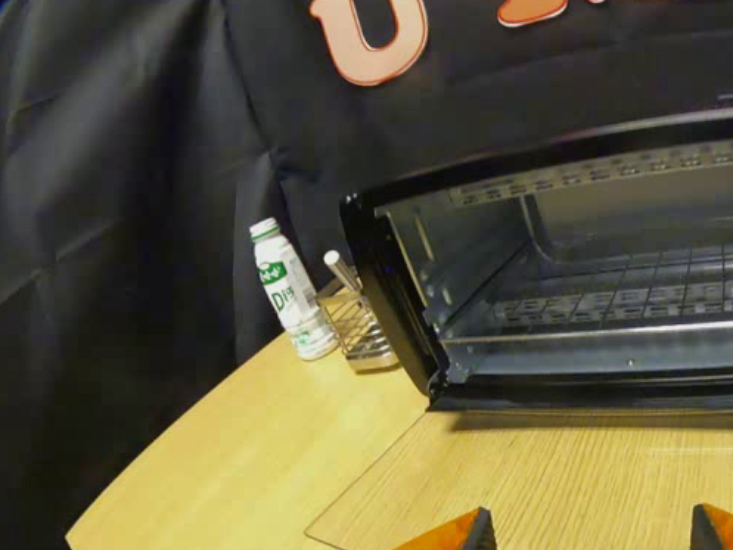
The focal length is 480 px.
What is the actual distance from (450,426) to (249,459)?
0.22 metres

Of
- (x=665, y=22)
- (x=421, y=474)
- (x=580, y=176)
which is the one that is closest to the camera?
(x=580, y=176)

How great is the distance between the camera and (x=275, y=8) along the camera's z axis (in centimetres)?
93.2

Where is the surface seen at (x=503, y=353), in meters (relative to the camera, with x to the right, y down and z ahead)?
(0.096, 0.064, 0.329)

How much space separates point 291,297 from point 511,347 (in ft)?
0.99

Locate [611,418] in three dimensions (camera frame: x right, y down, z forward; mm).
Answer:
(142, 100, 251)

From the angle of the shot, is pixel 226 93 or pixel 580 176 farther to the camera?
pixel 226 93

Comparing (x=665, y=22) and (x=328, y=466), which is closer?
(x=328, y=466)

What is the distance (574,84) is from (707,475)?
2.039ft

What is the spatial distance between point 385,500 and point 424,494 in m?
0.03

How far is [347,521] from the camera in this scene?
28.7cm

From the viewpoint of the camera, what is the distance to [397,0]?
0.74 meters

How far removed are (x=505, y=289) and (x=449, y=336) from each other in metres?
0.09

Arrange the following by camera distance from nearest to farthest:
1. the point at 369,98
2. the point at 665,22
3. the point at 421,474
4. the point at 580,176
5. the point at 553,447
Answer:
the point at 580,176 < the point at 553,447 < the point at 421,474 < the point at 665,22 < the point at 369,98

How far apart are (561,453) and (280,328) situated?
3.043 ft

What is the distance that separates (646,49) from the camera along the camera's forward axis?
1.667 ft

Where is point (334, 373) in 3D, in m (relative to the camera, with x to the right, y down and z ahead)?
(-0.039, 0.115, 0.507)

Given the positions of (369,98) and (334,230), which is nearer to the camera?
(369,98)

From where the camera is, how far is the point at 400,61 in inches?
31.06

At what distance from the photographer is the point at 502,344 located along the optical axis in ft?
1.09

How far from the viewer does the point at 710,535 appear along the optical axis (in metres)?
0.09

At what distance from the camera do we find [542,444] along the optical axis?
262 mm

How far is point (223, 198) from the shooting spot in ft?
3.53
